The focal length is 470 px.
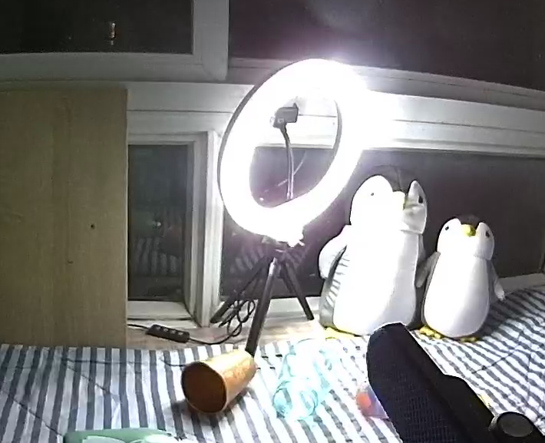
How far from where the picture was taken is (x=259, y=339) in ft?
2.646

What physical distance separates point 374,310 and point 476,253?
20.6cm

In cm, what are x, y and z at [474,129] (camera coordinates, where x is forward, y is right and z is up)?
(87.6, 41.1, 17.1)

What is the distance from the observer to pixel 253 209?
2.197 ft

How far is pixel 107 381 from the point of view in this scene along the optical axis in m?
0.607

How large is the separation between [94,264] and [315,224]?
1.336 ft

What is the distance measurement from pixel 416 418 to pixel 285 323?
784 millimetres

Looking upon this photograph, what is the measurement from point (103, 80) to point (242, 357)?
46.7 centimetres

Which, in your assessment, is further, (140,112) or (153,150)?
(153,150)

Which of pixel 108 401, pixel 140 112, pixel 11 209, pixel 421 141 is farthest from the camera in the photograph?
pixel 421 141

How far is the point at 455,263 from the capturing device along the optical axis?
794mm

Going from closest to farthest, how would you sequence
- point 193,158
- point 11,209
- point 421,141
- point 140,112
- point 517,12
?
point 11,209, point 140,112, point 193,158, point 421,141, point 517,12

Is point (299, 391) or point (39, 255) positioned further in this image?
point (39, 255)

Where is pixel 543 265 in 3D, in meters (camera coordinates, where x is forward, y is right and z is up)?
(1.116, 0.733, -0.127)

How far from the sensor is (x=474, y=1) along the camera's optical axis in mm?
882

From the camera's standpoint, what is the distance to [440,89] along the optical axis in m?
0.880

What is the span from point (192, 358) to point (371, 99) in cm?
51.7

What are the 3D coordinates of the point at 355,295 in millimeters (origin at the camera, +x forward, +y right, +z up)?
(819, 148, -130)

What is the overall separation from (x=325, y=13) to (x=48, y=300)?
681mm

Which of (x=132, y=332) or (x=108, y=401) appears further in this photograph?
(x=132, y=332)

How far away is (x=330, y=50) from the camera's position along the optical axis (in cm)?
81.9

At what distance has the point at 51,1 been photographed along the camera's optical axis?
2.125 feet

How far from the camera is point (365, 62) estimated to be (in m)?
0.844
